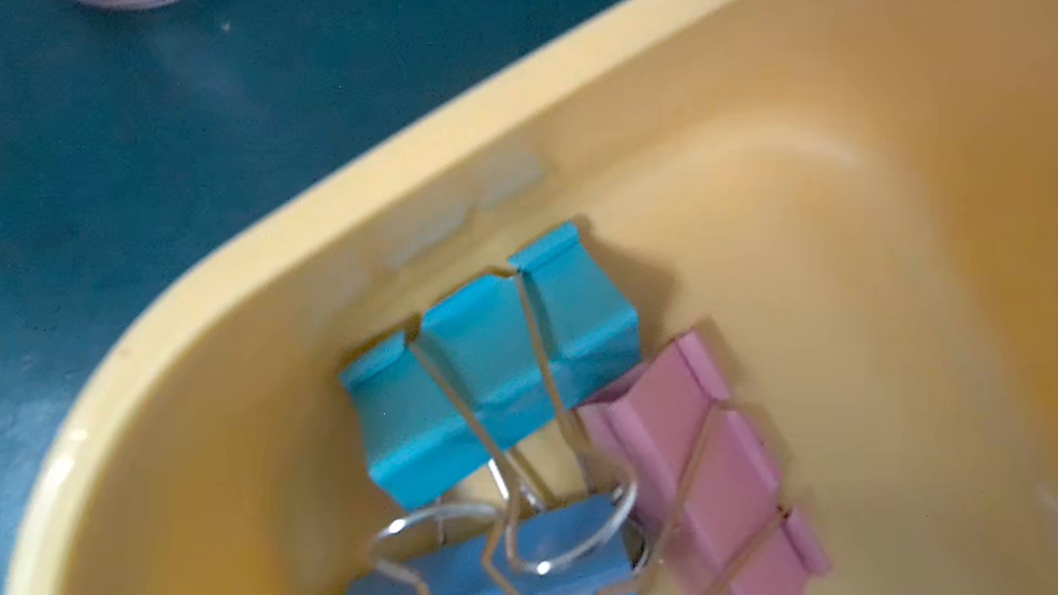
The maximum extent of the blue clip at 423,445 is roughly five centimetres.
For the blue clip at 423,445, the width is three centimetres.
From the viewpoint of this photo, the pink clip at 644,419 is thirteen centimetres away.
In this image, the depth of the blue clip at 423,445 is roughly twelve centimetres.
